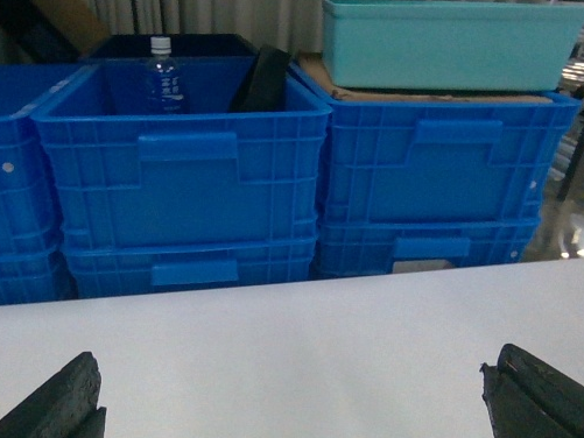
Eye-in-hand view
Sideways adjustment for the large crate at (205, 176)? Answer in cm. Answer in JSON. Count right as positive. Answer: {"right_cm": -6.1}
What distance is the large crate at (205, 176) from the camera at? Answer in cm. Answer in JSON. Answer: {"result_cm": 52.3}
